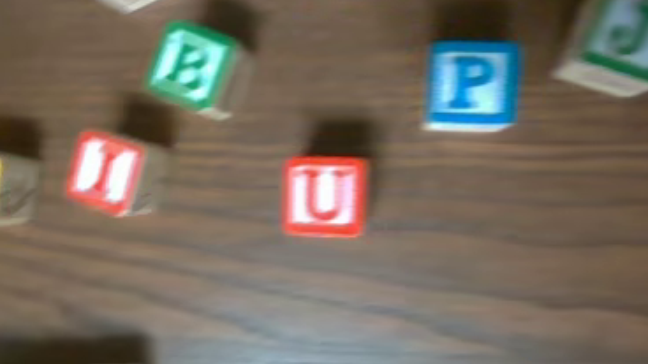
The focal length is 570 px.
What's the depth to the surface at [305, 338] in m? 0.254 m.
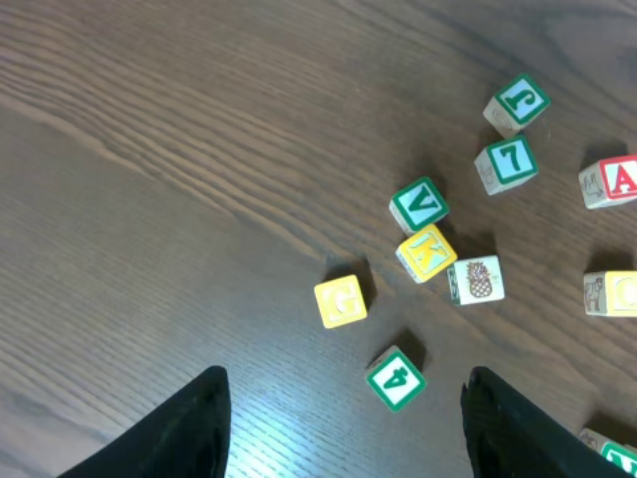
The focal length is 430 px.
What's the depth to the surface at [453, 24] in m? 0.343 m.
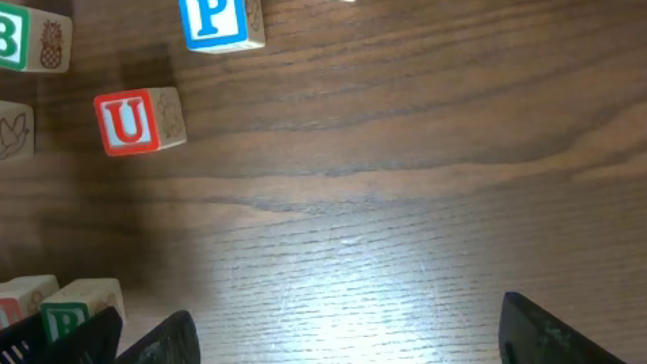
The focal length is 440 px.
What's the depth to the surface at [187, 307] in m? 0.270 m.
